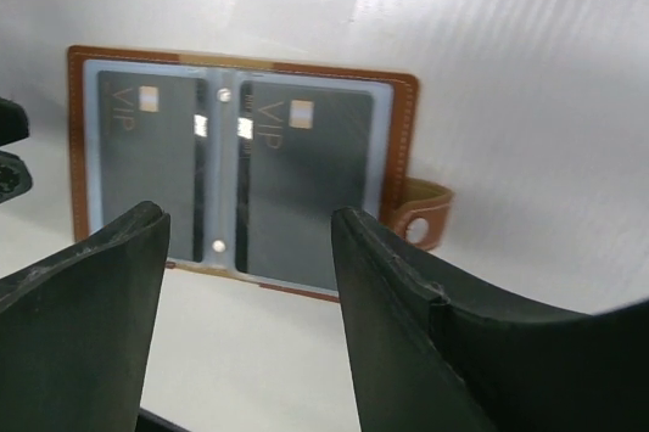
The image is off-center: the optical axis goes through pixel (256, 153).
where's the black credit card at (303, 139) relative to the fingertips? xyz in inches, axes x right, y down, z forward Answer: (0.8, -1.0, 1.9)
